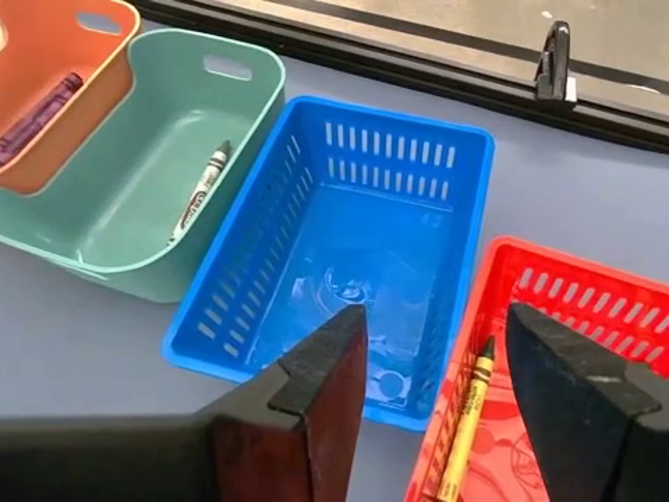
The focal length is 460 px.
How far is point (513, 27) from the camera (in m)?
1.485
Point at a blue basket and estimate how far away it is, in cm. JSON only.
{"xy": [351, 227], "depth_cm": 26.9}
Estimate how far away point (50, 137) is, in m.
0.225
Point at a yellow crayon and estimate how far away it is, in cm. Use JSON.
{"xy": [457, 462], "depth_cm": 19.8}
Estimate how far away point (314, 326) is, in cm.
23.9
